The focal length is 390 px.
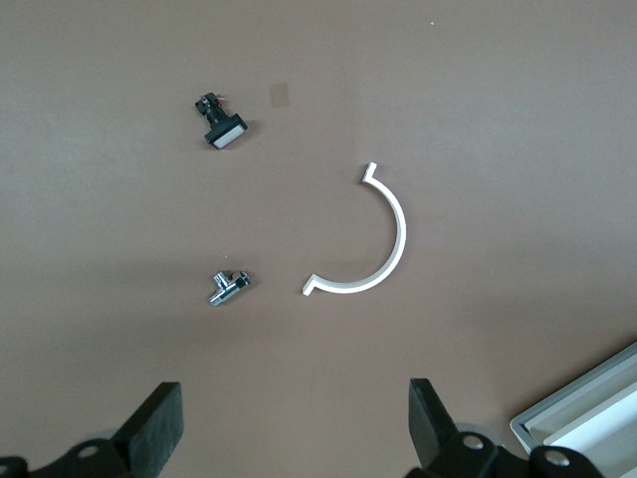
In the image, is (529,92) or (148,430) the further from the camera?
(529,92)

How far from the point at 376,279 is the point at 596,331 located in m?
0.338

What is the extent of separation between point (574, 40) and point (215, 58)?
46.3 cm

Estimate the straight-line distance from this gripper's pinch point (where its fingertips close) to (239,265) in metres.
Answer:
0.375

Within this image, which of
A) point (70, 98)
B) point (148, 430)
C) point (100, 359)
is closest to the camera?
point (148, 430)

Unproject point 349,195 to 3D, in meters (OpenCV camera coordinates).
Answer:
(0.038, -0.064, 0.515)

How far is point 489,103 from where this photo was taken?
50.4 cm

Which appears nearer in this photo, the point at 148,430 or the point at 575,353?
the point at 148,430

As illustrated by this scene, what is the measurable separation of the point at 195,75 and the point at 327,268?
303mm

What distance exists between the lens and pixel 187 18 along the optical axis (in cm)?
47.7

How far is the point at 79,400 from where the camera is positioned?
0.544 m

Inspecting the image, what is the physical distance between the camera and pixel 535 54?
1.630 feet

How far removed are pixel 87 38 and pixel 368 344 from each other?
1.776 ft

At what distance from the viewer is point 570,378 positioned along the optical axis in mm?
565

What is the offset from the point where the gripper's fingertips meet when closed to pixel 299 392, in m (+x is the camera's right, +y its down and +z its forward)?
(-0.022, 0.153, 0.390)

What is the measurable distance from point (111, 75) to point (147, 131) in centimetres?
8.1

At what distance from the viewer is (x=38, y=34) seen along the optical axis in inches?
18.70

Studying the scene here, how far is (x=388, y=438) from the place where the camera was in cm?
57.0

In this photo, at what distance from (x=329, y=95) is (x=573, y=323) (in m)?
0.471

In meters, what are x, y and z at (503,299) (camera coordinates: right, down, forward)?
(0.257, 0.079, 0.544)

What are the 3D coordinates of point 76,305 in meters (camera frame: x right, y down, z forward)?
(-0.337, 0.085, 0.525)

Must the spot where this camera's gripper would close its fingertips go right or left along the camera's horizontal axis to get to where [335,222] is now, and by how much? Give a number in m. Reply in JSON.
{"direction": "right", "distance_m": 0.030}

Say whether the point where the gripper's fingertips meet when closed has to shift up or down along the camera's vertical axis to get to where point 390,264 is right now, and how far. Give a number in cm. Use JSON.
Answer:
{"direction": "up", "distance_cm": 3.4}

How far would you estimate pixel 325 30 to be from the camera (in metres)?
0.484

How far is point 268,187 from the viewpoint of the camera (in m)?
0.510

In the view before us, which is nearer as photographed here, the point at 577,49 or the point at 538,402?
the point at 577,49

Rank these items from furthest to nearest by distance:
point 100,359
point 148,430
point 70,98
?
1. point 100,359
2. point 70,98
3. point 148,430
